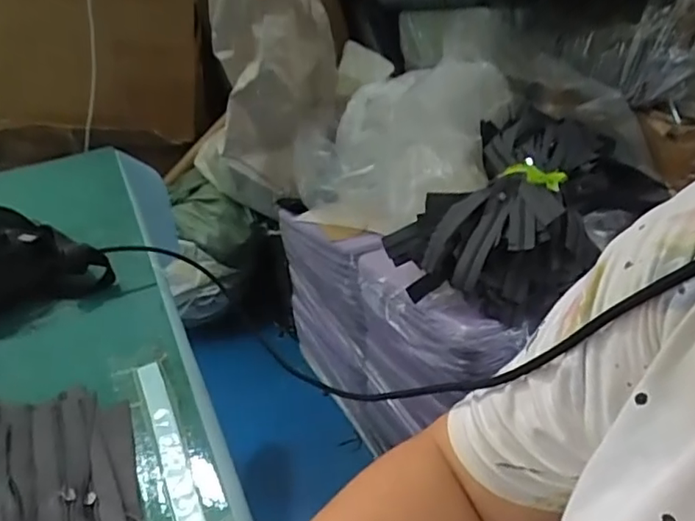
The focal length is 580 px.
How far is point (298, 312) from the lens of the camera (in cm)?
155.1

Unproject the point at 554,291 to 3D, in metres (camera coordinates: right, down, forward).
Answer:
(0.332, 0.049, 0.928)

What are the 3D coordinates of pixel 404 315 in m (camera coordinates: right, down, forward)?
(0.104, 0.100, 1.051)

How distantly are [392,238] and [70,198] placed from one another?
21.97 inches

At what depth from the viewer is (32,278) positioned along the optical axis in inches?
25.92

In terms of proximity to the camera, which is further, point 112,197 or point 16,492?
point 112,197

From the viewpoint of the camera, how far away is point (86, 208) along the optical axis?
1.01m

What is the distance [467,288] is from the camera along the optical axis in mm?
925

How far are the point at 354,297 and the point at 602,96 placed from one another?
62.9 cm

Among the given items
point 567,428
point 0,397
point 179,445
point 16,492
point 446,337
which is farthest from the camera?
point 446,337

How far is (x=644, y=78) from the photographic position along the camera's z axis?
3.554ft

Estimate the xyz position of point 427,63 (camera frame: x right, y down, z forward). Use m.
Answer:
(0.215, -0.528, 1.554)

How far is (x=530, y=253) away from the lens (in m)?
0.91

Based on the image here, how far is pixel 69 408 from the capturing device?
52.0 centimetres

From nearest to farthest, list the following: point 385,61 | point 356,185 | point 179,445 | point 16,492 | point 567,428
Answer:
point 567,428 → point 16,492 → point 179,445 → point 356,185 → point 385,61

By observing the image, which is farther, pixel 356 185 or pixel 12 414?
pixel 356 185

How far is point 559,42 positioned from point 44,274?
44.20 inches

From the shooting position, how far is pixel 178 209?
1.58 m

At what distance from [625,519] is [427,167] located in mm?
796

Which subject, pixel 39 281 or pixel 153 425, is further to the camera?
pixel 39 281

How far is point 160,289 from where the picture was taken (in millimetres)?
665

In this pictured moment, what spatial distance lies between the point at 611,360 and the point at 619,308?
0.97 inches

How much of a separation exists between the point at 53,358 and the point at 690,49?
1177 mm
